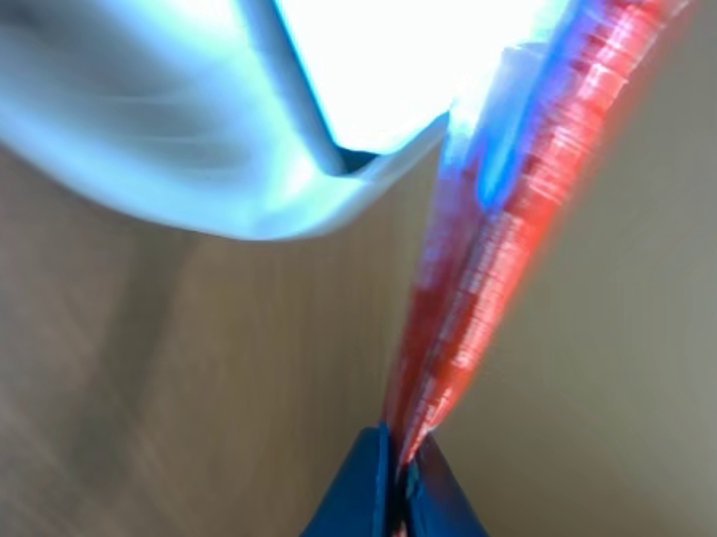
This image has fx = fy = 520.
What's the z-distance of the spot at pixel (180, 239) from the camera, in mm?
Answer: 177
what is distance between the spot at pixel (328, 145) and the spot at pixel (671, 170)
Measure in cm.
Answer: 21.6
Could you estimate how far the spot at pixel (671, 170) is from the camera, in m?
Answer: 0.246
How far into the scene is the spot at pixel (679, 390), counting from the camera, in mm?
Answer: 335
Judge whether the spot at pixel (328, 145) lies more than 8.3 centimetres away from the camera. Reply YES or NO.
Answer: YES
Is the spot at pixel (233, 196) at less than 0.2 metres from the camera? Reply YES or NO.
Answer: YES
